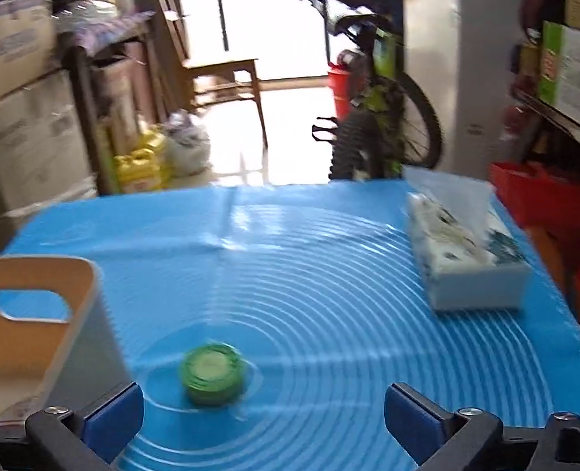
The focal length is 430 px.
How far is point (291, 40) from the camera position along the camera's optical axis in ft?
9.43

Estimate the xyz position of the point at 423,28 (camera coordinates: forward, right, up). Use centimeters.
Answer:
(150.1, 51.8, 82.0)

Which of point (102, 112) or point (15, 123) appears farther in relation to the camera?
point (102, 112)

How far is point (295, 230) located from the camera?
487 millimetres

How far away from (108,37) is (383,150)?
932 mm

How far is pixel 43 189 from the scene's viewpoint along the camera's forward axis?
3.121 feet

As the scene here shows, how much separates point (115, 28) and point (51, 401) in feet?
4.58

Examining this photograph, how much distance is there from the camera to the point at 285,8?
274.5 centimetres

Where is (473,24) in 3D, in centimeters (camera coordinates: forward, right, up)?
(113.9, 56.0, 66.3)

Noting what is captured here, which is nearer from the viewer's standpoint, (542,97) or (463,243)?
(463,243)

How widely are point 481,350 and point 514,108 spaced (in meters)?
1.06

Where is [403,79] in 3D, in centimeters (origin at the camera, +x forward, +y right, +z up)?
(128.0, 35.7, 50.0)

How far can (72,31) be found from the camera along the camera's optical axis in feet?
3.29

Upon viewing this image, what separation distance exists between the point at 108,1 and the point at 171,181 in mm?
754

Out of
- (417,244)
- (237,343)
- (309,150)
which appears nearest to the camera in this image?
(237,343)

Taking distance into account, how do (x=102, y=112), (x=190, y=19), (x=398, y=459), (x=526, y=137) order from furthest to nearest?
(x=190, y=19) > (x=102, y=112) > (x=526, y=137) > (x=398, y=459)

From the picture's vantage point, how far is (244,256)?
45.2 centimetres

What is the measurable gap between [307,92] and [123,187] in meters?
1.77

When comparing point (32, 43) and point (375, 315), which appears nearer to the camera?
point (375, 315)

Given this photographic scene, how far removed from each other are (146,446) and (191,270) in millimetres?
208

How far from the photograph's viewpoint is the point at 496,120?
1.27 meters

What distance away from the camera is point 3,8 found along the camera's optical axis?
736 mm

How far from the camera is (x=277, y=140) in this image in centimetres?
205.4
